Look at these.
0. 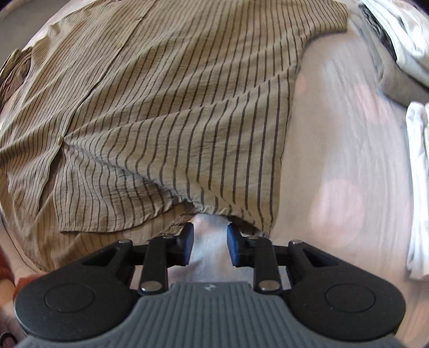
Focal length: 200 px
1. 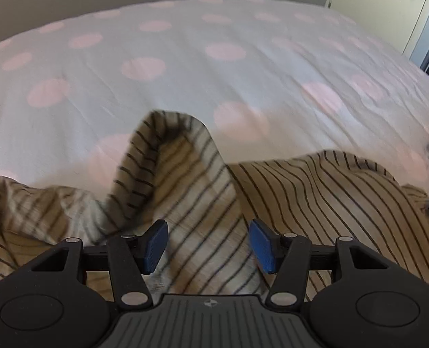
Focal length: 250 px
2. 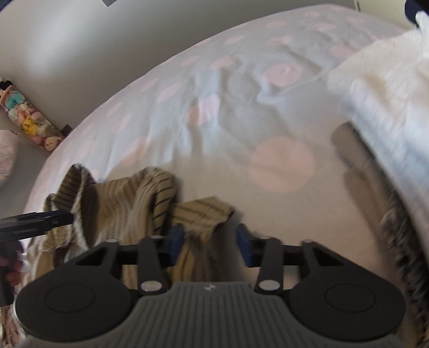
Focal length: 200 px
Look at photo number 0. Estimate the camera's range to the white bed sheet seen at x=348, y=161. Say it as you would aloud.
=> eighteen centimetres
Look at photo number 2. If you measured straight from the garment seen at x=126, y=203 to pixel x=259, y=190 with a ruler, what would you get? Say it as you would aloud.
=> eighteen centimetres
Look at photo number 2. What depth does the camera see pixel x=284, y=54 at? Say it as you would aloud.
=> thirty-two centimetres
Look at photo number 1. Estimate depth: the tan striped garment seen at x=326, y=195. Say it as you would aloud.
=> twenty-two centimetres
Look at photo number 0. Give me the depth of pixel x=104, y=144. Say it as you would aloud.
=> twenty centimetres
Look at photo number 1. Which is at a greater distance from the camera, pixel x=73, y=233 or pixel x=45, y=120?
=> pixel x=45, y=120
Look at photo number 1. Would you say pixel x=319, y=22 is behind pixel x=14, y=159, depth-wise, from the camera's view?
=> yes
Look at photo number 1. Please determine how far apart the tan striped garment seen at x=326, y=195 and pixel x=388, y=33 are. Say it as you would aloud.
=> one hundred sixty-seven centimetres
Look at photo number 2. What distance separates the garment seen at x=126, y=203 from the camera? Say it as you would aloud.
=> twenty-seven centimetres
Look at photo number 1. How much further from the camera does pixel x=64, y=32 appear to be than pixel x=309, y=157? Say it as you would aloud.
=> eighteen centimetres
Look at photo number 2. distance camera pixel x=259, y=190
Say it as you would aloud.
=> nineteen centimetres
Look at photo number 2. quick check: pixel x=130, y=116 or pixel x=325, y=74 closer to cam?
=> pixel x=325, y=74
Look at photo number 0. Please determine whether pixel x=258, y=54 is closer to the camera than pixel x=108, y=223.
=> no
